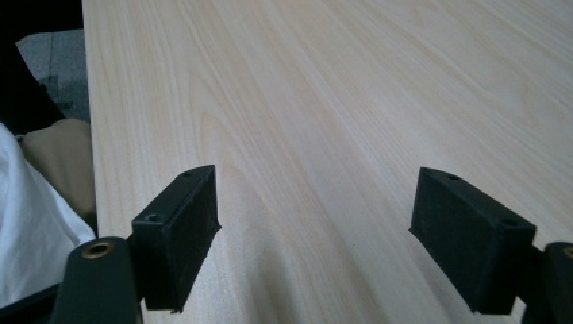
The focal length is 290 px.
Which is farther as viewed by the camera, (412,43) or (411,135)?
(412,43)

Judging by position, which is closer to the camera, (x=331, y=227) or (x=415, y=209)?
(x=415, y=209)

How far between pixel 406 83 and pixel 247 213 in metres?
0.126

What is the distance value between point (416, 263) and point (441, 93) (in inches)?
4.16

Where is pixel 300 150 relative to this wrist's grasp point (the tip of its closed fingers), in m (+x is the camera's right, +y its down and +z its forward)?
(-0.001, -0.013, 0.047)

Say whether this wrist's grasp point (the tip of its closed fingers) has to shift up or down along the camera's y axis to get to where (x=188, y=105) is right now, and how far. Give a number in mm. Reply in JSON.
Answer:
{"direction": "up", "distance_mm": 41}

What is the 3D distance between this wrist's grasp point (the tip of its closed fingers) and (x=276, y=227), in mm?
36

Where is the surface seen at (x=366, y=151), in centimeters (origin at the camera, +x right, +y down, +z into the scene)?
(4.3, -0.5, 15.6)

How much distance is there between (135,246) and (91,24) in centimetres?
25.5

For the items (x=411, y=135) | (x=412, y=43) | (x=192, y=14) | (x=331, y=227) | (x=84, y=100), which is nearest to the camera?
(x=331, y=227)

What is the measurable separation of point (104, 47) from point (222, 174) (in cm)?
15.6

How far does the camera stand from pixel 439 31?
20.8cm

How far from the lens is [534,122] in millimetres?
160

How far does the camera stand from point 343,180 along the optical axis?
0.148 meters

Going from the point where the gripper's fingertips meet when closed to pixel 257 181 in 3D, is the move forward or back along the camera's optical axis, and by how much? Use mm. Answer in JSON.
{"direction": "forward", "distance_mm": 37}

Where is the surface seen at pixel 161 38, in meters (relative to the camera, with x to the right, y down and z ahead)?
(-0.096, -0.095, 0.224)

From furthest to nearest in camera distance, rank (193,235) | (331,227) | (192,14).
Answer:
(192,14) > (331,227) > (193,235)

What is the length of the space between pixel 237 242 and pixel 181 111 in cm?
9.2

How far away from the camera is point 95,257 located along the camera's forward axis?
60mm

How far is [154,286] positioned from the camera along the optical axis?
6.6 centimetres

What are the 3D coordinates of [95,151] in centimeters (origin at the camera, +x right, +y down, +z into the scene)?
(-10.9, -0.6, 16.7)

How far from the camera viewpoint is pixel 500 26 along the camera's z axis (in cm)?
20.7

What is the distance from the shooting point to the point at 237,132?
168mm

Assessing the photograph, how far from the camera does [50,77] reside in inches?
48.99

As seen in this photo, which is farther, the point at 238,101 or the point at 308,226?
the point at 238,101

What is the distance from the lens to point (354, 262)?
0.411 feet

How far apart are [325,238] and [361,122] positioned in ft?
0.235
